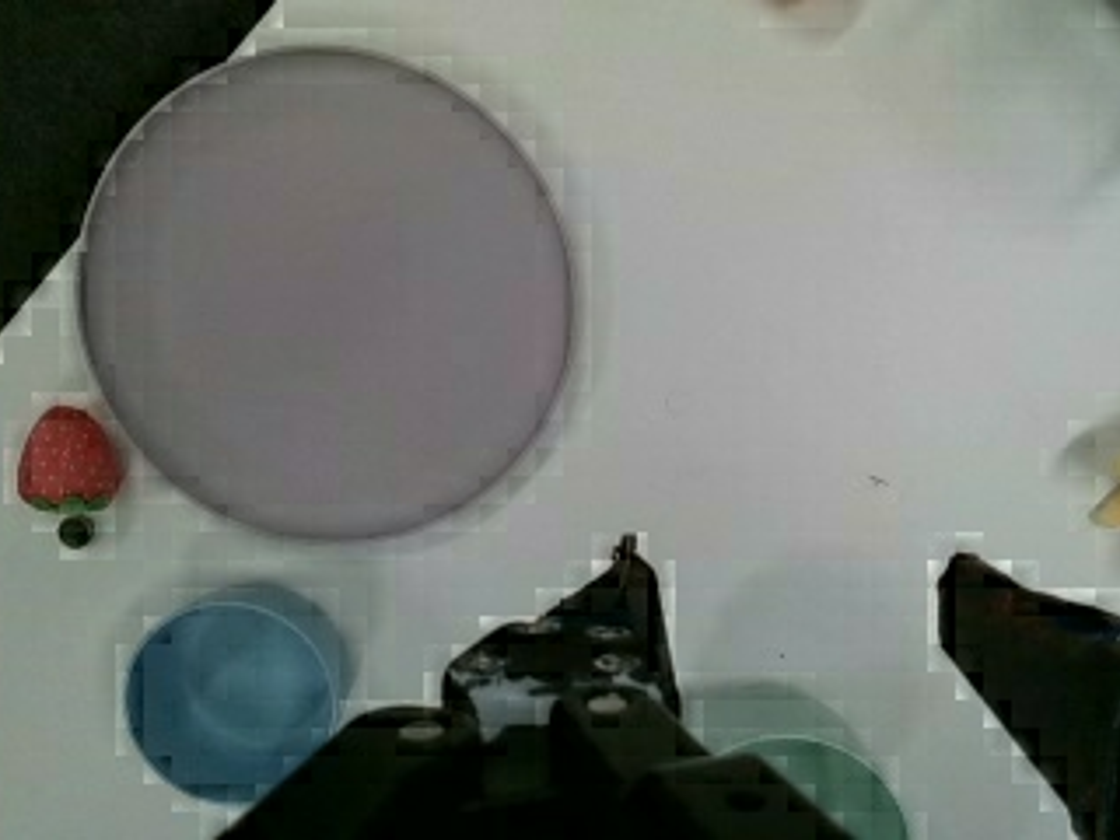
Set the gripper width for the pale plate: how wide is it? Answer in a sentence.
The real-world width of the pale plate is close to 22.2 cm.
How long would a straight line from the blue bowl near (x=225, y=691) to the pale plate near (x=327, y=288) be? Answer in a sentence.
A string stretched from the blue bowl to the pale plate would measure 19.1 cm.
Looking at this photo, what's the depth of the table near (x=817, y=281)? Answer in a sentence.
From the lens, the table is about 51.0 cm away.
